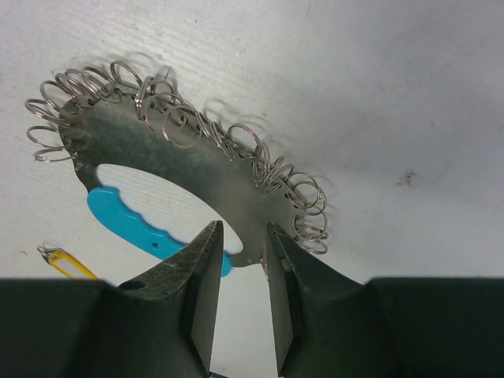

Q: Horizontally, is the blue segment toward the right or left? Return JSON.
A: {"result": "left"}
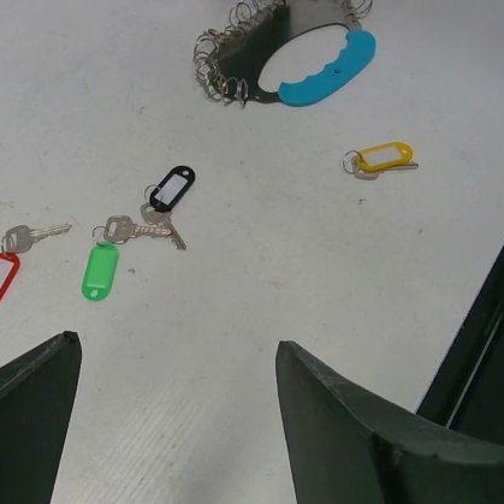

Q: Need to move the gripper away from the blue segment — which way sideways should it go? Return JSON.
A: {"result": "left"}
